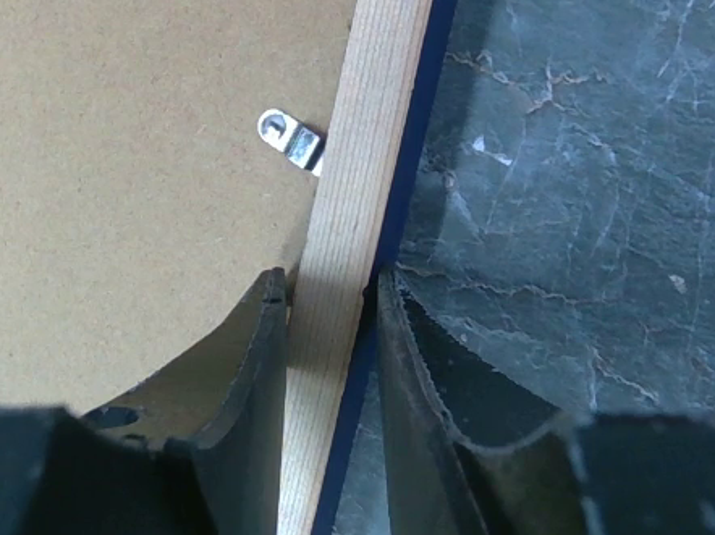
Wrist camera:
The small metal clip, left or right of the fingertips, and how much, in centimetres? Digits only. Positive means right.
-1.0
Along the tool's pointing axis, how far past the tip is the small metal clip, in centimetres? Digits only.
2.6
